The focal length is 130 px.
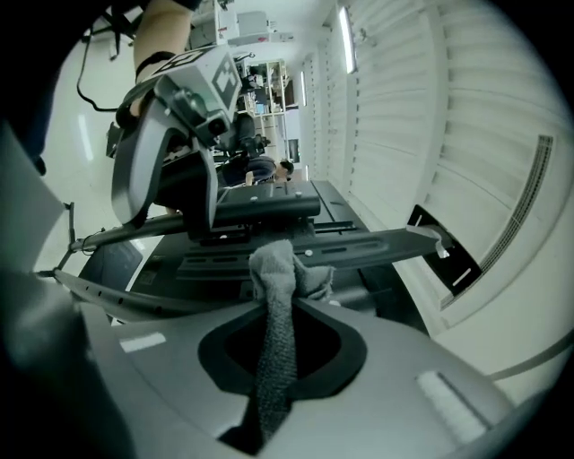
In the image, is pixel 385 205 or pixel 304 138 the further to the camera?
pixel 304 138

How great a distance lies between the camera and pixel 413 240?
208mm

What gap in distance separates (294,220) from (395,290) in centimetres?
28.3

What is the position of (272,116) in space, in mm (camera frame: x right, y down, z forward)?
(-579, -4106, 4023)

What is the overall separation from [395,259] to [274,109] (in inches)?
224.87

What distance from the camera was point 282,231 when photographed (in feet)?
0.88

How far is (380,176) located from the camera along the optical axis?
1.75 m

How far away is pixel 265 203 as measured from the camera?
268 millimetres

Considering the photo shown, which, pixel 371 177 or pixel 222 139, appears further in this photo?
pixel 371 177

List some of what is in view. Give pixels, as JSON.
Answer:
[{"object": "grey cloth", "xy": [273, 306]}]

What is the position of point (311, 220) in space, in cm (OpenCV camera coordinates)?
(5.3, -2.3, 30.5)

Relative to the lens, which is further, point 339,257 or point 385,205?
point 385,205

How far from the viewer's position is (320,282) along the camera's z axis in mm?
112

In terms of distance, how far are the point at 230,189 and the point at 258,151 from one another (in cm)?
267.3

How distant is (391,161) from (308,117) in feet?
13.57

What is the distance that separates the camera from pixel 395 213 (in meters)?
1.55

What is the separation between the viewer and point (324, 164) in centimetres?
397.6

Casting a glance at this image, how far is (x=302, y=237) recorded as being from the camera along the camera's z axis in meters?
0.25
